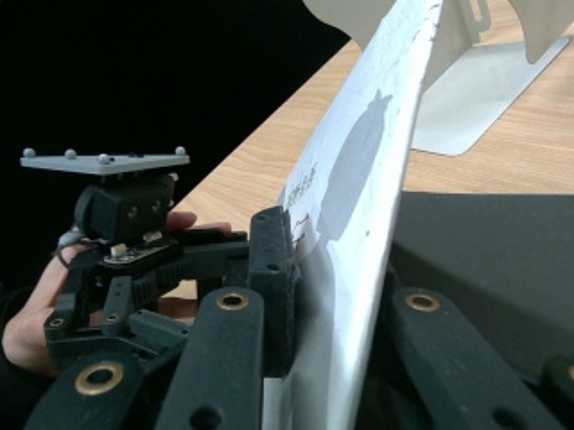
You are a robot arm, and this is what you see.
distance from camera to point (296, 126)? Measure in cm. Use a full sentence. Point (296, 126) is at a depth of 46.2 centimeters.
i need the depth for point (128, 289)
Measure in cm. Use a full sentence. Point (128, 289) has a depth from the camera of 19.2 centimeters.
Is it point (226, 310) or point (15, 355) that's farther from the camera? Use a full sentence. Checking point (226, 310) against point (15, 355), the farther from the camera turns out to be point (15, 355).
